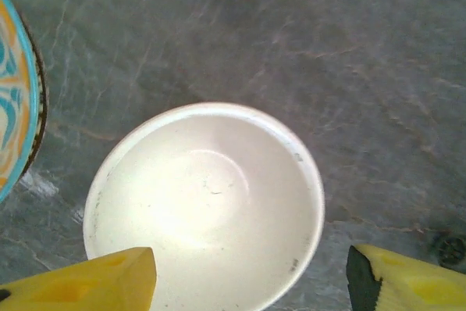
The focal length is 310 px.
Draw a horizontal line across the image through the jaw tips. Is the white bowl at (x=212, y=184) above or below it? Above.
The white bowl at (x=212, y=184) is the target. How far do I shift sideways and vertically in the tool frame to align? 23 mm left; 31 mm down.
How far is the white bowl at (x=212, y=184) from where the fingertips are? 100 mm.
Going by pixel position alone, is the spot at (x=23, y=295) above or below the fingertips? Below.
